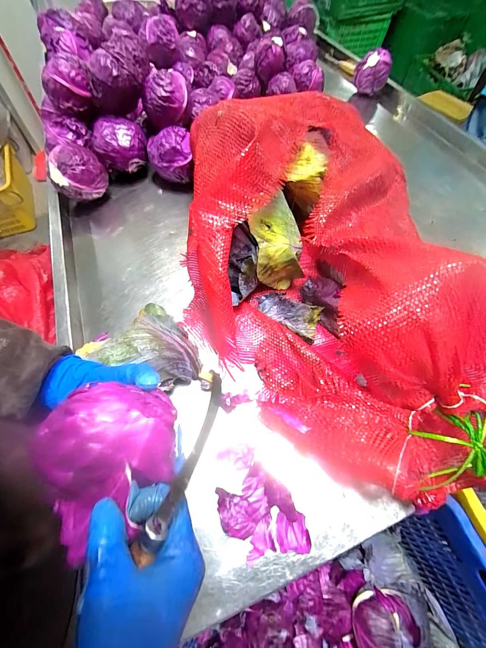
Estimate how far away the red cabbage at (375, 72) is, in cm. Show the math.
Opposite edges: (370, 51), (370, 96)
Real size ≈ 18.1 cm
Apparent size = 96 − 51 = 45 px
Focal length ≈ 270 px
Distance = focal length × real size ÷ apparent size = 270 × 18.1 ÷ 45 = 108.6 cm
